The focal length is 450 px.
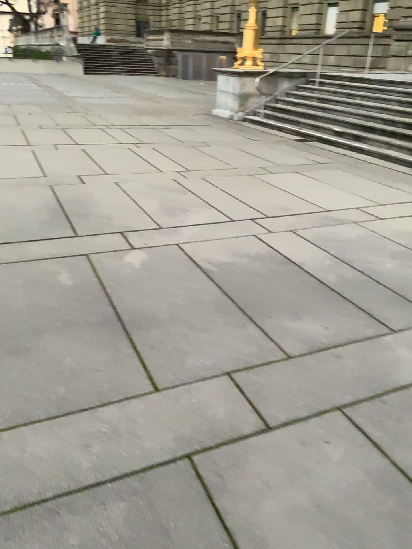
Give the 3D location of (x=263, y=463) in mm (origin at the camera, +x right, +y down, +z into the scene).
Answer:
(227, 754, 1759)

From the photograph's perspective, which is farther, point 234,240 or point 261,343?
point 234,240

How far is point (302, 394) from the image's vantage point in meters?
2.14

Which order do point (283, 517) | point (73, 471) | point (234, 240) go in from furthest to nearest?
point (234, 240) → point (73, 471) → point (283, 517)

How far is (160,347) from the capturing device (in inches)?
95.9

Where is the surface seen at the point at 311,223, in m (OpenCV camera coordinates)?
(1.03, -0.44, 4.42)

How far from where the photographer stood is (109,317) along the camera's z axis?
8.82 ft

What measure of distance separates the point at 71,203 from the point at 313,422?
342 cm

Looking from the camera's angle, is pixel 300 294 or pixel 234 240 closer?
pixel 300 294

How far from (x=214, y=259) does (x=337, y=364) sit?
143 centimetres

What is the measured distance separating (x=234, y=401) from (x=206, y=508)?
564 millimetres

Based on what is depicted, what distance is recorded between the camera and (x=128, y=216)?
14.1ft

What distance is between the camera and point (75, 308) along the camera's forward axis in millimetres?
2760

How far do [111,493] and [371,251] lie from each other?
2982mm

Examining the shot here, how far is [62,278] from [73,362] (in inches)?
38.6

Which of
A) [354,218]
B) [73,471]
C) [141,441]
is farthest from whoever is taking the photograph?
[354,218]

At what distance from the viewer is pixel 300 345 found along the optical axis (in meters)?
2.52

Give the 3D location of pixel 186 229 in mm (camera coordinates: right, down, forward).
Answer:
(-166, -351, 4090)

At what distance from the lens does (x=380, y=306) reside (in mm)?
2963

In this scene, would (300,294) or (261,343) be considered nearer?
(261,343)

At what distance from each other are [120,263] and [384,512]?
236cm

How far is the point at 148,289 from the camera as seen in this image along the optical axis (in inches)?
119

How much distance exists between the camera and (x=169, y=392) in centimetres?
211
